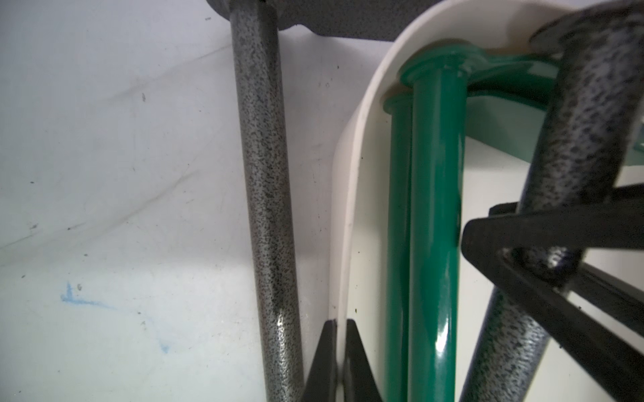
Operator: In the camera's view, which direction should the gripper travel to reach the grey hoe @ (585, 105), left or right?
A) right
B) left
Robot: A
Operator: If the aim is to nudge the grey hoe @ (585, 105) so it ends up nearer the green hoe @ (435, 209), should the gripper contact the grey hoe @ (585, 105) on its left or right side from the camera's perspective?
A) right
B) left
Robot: A
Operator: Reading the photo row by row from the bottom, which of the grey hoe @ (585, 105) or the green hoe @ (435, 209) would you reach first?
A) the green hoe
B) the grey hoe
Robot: A
